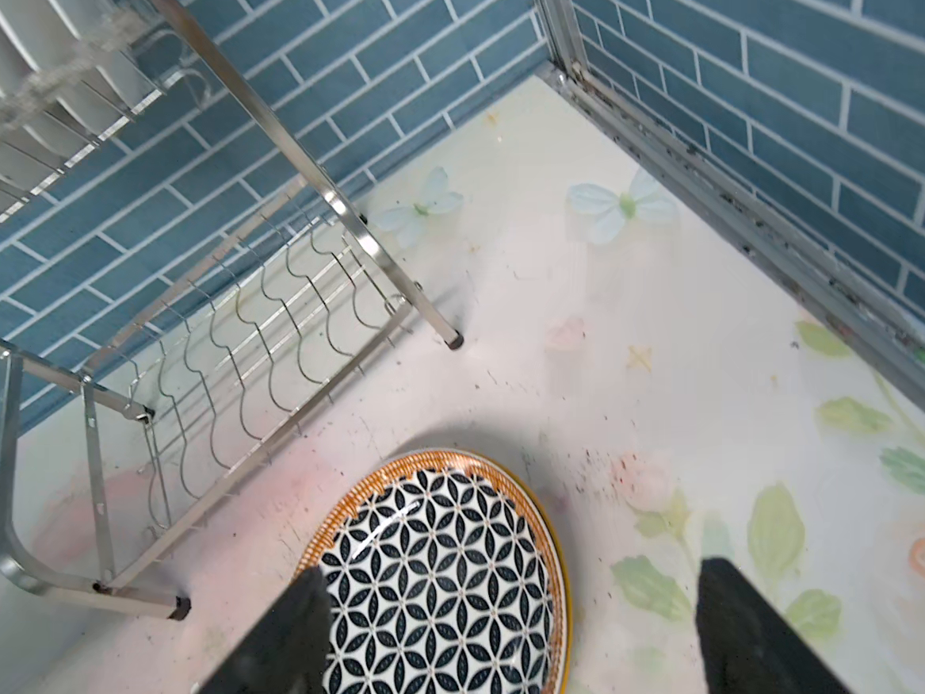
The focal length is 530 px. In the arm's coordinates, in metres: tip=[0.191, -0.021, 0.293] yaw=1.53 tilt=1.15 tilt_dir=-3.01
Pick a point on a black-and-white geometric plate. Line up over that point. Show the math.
Black-and-white geometric plate: at (433, 550)
Spot straight below the gripper: (685, 680)
Offset right in the image ≈ -0.160 m
Offset up in the image ≈ 0.074 m
Image right, in the arm's axes = (cos(yaw), sin(yaw)) = (cos(1.53), sin(1.53)) = (0.041, 0.999)
Image up, in the arm's axes = (-sin(yaw), cos(yaw)) = (-0.999, 0.041)
Move = offset right × image right + offset up × image up = -0.160 × (0.041, 0.999) + 0.074 × (-0.999, 0.041) = (-0.080, -0.157) m
New position = tip + move = (0.191, -0.021) + (-0.080, -0.157) = (0.111, -0.178) m
Length of the move = √((-0.080)² + (-0.157)²) = 0.176 m
Lined up before moving (within 0.02 m)? 0.176 ≥ 0.02, so no
